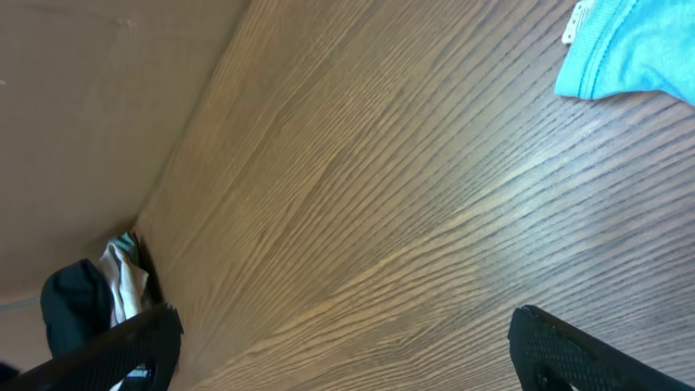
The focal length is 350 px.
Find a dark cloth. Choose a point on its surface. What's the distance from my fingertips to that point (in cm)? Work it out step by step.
Where the fingertips would meet: pixel (343, 323), depth ≈ 9.5 cm
Dark cloth: pixel (76, 293), depth ≈ 64.6 cm
Ahead = object depth - fingertip depth = 64.6 - 9.5 = 55.1 cm
Right of the fingertips ≈ -49.7 cm
Down from the fingertips ≈ 15.0 cm
Straight-line distance = √(ahead² + right² + down²) = √(55.1² + (-49.7)² + 15.0²) = 75.7 cm
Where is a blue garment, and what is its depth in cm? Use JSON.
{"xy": [631, 54], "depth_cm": 19.1}
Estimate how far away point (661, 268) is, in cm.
21.4
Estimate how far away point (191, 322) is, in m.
0.637
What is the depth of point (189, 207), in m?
0.612
